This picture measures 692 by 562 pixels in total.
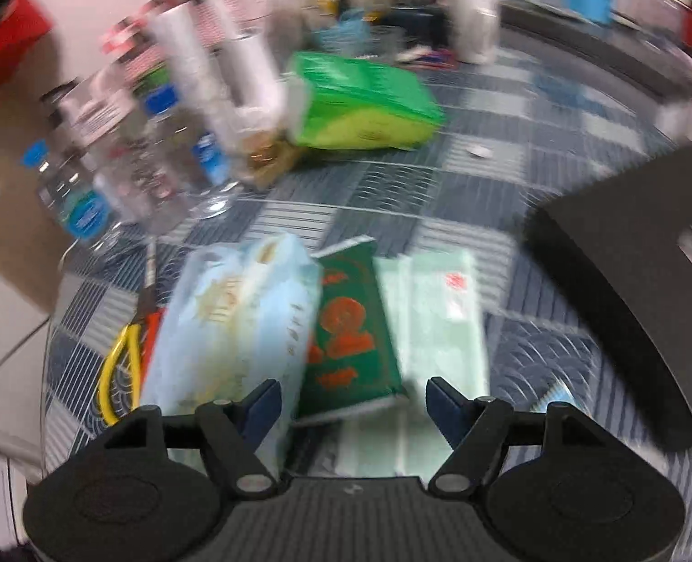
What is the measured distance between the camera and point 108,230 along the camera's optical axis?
1.131 feet

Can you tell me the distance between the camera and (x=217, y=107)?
12.59 inches

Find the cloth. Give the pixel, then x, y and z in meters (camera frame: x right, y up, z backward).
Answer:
(556, 348), at (0.136, -0.042, -0.186)

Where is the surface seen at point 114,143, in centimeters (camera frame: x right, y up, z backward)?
(-22.1, 13.5, -25.1)

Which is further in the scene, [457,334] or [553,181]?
[553,181]

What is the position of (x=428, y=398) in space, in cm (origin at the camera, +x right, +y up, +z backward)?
(3.3, -4.7, -12.8)

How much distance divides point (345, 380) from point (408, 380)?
1.45 inches

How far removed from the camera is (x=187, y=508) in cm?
4.8

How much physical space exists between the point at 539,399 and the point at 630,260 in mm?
112

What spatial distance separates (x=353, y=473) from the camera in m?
0.171

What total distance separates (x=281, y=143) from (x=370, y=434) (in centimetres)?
28.3

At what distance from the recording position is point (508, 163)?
0.955 ft

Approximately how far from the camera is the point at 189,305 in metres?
0.177

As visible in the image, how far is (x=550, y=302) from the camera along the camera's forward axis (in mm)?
205

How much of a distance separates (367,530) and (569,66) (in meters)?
0.703

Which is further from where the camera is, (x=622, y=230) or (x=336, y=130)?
(x=336, y=130)

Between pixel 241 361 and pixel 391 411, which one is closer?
pixel 241 361

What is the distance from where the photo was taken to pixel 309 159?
350mm
